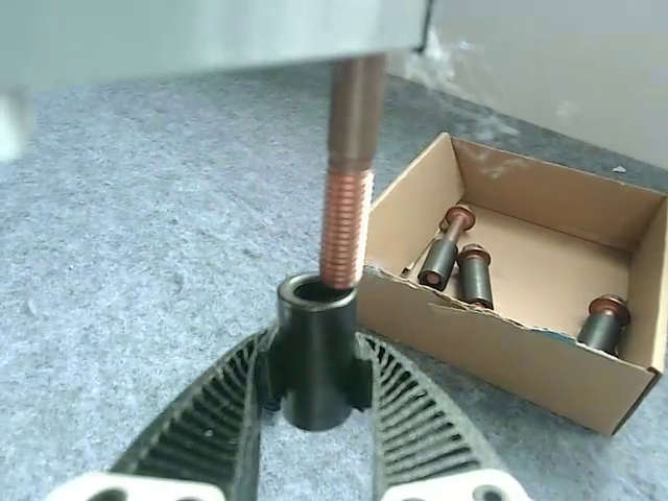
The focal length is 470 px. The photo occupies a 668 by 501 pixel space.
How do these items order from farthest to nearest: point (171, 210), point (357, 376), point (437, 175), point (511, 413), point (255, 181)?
point (255, 181) > point (171, 210) > point (437, 175) > point (511, 413) > point (357, 376)

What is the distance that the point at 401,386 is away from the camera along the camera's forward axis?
0.10m

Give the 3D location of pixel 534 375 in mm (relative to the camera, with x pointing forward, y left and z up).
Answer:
(218, -87, -58)

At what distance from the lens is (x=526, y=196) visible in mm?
332

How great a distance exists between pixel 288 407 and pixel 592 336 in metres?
0.19

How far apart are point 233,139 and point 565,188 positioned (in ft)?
0.96

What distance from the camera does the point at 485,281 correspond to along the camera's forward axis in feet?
0.89

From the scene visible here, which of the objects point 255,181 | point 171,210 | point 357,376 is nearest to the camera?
point 357,376

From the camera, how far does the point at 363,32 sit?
0.06 meters

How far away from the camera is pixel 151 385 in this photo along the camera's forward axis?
237 mm

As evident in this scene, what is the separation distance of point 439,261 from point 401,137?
0.20 meters

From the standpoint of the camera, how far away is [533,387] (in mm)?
224

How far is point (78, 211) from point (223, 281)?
5.62 inches

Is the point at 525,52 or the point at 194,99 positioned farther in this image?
the point at 194,99

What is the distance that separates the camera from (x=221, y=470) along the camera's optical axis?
78 mm

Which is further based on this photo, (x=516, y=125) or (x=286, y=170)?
(x=516, y=125)

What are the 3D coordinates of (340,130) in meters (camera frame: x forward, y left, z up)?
(0.087, 0.001, 0.022)

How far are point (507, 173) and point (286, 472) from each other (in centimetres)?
24.0

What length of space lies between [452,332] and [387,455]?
0.503 feet

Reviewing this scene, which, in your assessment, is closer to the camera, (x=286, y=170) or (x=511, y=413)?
(x=511, y=413)

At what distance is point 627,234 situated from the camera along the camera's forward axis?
0.31 metres

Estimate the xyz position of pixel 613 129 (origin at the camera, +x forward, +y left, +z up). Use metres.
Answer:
(0.425, -0.241, 0.109)

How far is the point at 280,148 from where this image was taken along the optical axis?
0.43 m
